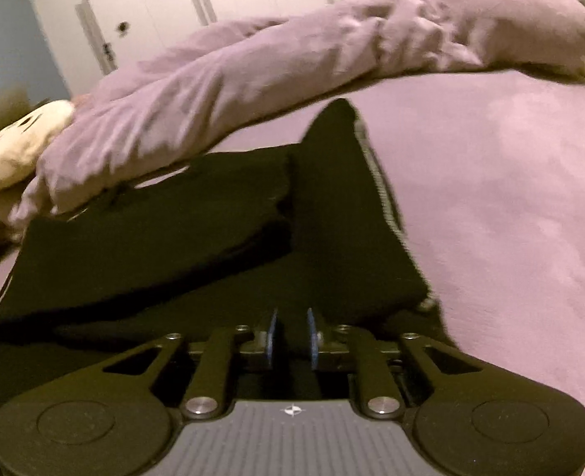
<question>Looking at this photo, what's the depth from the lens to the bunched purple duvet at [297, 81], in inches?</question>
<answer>16.6</answer>
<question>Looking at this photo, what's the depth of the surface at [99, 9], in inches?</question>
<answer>53.7</answer>
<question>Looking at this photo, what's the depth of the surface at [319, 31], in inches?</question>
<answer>15.9</answer>
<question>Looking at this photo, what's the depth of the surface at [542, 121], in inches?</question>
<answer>9.6</answer>
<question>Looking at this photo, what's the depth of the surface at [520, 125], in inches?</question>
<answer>9.8</answer>
